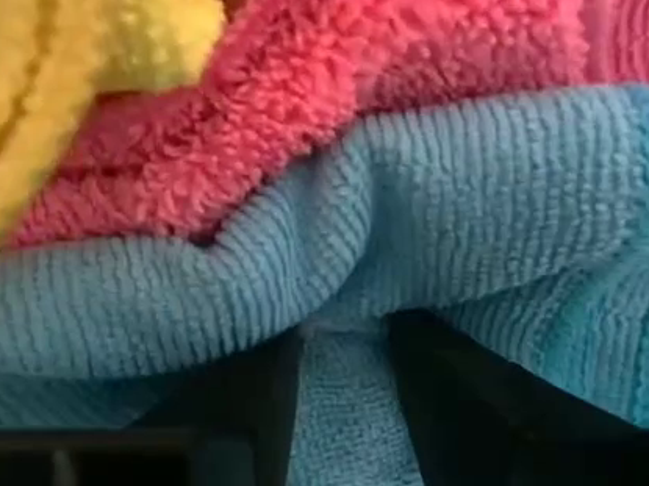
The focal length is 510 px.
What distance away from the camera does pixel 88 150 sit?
78 millimetres

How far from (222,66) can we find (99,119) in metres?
0.021

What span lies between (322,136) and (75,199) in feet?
0.131

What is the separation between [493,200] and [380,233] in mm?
18

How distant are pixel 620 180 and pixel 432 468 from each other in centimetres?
5.4

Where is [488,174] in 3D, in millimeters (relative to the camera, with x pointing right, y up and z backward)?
(25, 10, -77)

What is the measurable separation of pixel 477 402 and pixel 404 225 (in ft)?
0.092

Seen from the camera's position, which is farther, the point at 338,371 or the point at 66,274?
the point at 338,371

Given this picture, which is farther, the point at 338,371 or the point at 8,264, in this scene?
the point at 338,371

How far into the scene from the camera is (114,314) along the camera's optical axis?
2.97 inches

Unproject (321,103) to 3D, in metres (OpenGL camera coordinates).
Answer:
(-0.001, 0.021, -0.076)

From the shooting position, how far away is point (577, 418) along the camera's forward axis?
0.203 ft

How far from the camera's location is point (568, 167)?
7.6cm

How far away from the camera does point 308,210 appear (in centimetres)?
7.9

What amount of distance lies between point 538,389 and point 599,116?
1.60 inches

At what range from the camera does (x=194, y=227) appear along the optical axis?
7.8 centimetres

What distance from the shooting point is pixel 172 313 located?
0.247 ft

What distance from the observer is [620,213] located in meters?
0.078

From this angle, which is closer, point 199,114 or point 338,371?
point 199,114

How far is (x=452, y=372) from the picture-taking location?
7.5 cm

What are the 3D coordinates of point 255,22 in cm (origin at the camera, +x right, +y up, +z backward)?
(-1.0, 3.3, -7.5)
